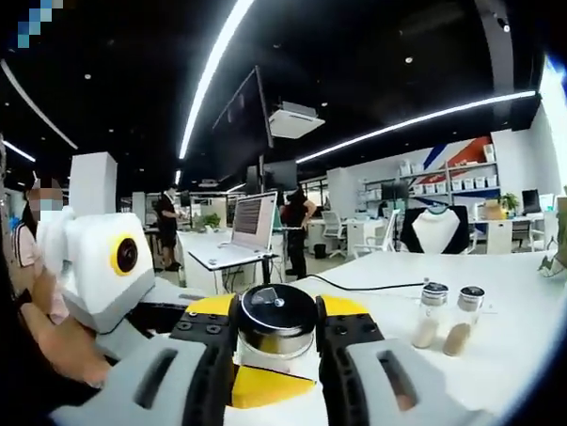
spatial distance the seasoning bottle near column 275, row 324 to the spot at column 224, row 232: 298.5cm
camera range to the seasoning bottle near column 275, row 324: 9.1cm
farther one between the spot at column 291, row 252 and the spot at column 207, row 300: the spot at column 291, row 252
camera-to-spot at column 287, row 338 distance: 8.9cm
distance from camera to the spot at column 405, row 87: 229.9cm
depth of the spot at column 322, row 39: 165.6cm
